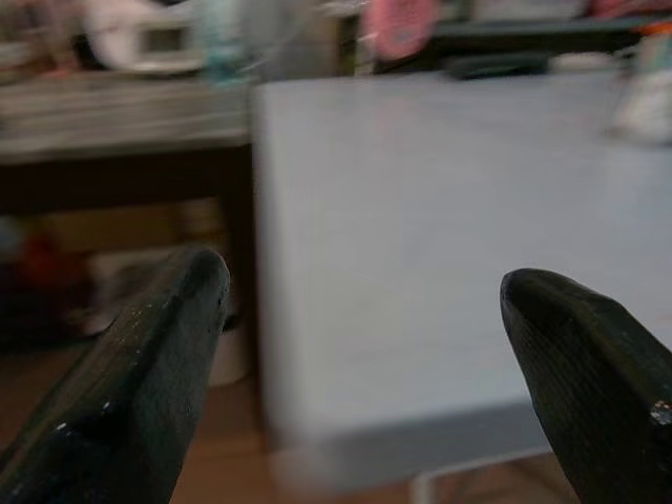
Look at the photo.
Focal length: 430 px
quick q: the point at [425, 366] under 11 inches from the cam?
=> yes
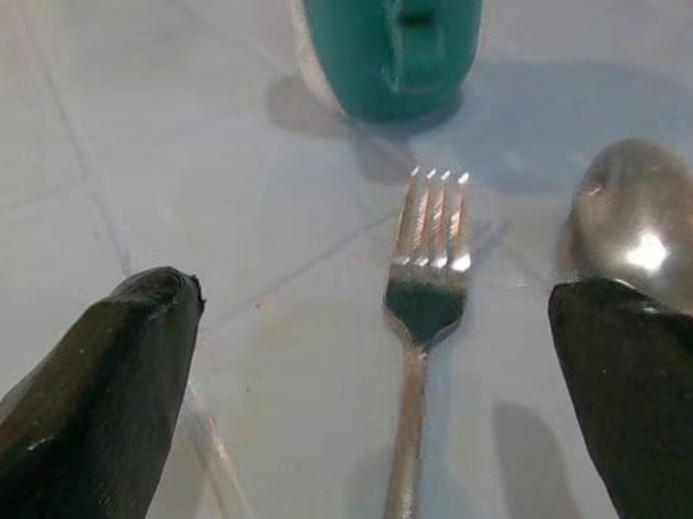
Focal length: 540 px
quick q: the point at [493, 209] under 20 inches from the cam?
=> yes
